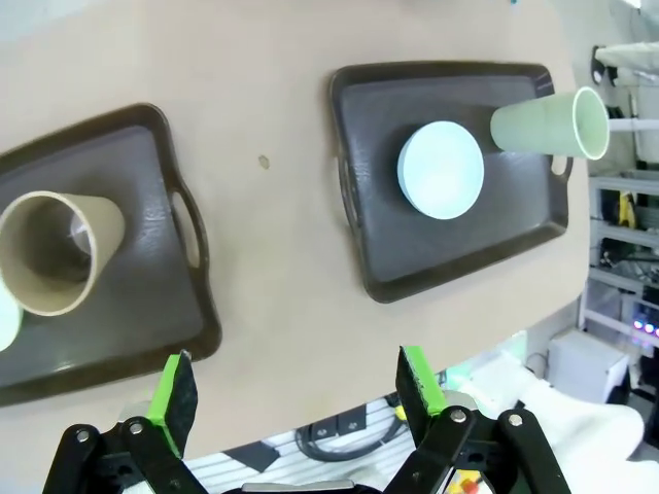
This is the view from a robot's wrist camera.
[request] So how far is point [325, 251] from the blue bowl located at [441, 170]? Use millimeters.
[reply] Roughly 166 mm.
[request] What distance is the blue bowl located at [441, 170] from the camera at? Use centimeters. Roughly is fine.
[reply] That's 41 cm.
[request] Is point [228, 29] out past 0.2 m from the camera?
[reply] yep
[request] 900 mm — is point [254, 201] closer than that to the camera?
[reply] yep
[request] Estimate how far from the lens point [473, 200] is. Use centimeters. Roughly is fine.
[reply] About 43 cm from the camera.
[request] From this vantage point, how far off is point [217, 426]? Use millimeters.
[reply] 447 mm from the camera.
